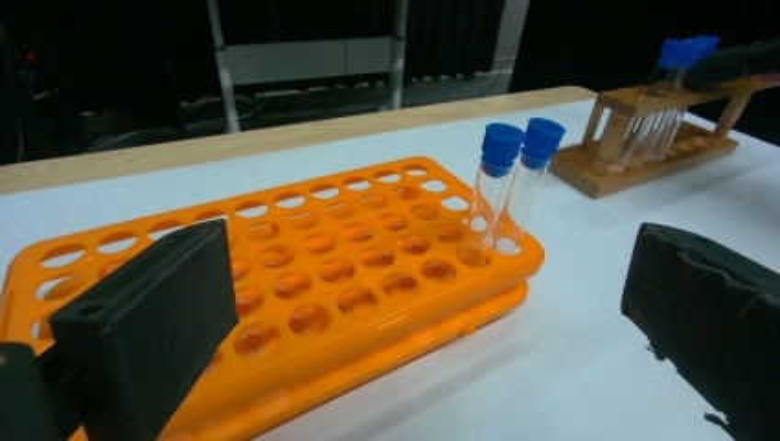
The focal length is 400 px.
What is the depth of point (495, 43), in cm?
260.6
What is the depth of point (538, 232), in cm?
30.9
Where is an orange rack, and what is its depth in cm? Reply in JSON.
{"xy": [359, 293], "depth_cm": 18.5}
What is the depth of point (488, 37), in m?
2.56
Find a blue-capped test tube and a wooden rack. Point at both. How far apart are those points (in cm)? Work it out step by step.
Blue-capped test tube: pixel (503, 140), depth ≈ 16.3 cm
Wooden rack: pixel (699, 146), depth ≈ 43.1 cm
Gap across the image ≈ 29.7 cm
Depth gap = 43.1 - 16.3 = 26.8 cm
Straight-line distance = √(gap across the image² + depth gap²) = √(29.7² + 26.8²) = 40.0 cm
